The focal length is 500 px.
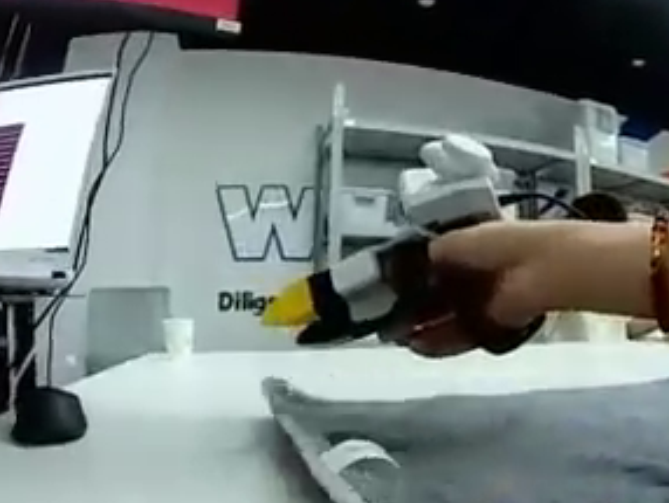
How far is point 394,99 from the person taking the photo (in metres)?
3.278

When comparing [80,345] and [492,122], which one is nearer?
[80,345]

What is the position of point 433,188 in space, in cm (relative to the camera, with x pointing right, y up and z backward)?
(6.8, 4.5, -33.9)

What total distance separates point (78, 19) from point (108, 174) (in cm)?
233.0

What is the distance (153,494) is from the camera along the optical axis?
0.218m

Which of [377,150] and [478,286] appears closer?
[478,286]

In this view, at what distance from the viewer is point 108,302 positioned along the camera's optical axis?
2363 millimetres

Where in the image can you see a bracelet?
(660,272)

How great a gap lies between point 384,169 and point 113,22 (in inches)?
104.98

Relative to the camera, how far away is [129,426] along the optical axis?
1.192 feet

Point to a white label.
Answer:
[352,452]

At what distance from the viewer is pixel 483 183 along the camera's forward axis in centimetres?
33.0

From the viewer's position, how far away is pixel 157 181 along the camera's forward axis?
272.3cm

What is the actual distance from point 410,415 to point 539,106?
3.756 m

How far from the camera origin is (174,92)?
290.0 cm

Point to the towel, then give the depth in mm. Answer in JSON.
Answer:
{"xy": [616, 459], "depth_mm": 221}

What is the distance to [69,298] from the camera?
93.09 inches

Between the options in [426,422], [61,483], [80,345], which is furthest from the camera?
[80,345]

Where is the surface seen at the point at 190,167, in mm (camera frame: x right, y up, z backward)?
(-871, 523, -2886)

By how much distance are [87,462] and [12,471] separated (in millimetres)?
52
